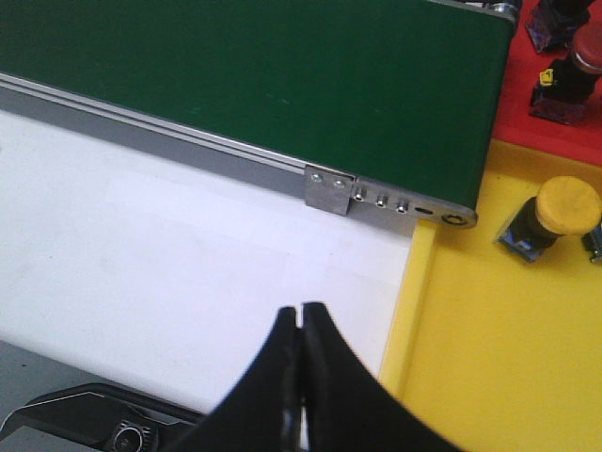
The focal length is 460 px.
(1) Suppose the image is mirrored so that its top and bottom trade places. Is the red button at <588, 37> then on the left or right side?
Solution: right
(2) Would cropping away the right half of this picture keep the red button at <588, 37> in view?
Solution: no
